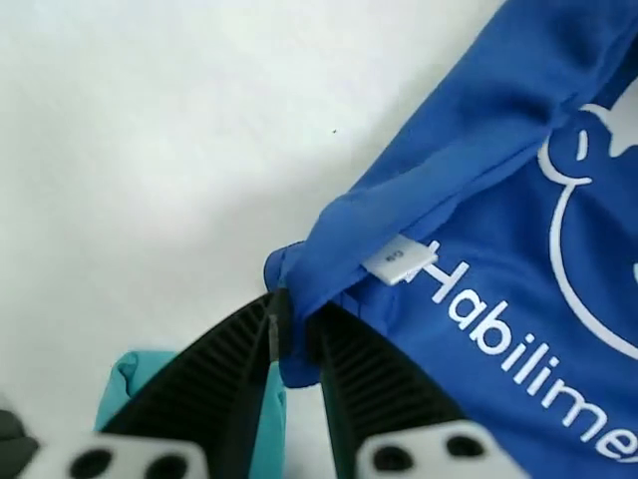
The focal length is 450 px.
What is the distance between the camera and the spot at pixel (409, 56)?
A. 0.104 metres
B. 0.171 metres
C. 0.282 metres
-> B
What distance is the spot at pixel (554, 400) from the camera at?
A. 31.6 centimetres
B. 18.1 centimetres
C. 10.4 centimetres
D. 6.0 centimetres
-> B
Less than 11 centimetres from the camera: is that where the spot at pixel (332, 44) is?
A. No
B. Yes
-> A
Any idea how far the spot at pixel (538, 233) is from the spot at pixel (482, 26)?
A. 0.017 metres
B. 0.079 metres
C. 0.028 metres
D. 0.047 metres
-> B
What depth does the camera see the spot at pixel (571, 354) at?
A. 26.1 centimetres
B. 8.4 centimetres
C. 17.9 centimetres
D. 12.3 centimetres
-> C
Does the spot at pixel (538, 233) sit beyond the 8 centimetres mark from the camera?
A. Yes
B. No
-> A
